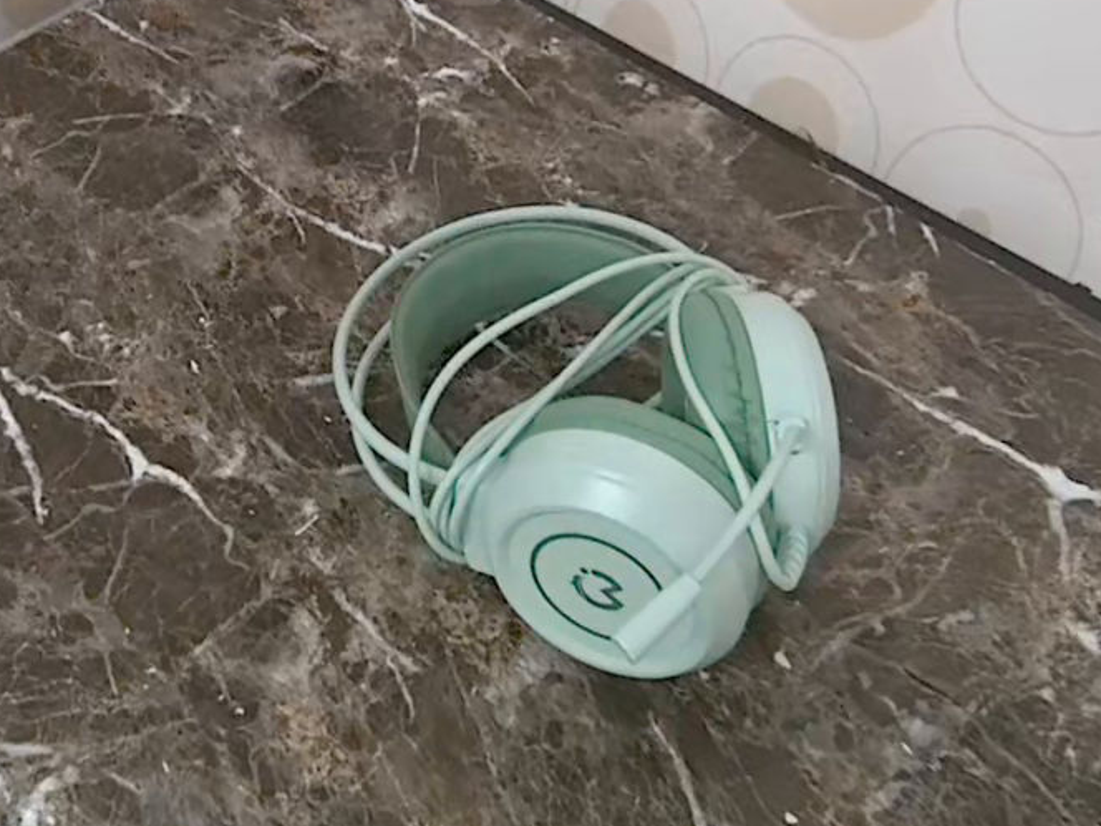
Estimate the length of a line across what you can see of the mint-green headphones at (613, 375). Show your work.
Real size ≈ 15.6 cm
Edges: (494, 574), (690, 249)
Size in the image = sqrt((690 - 494)^2 + (574 - 249)^2) = 380 px
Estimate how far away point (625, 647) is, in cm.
40.1
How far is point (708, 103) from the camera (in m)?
0.65
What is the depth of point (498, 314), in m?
0.54
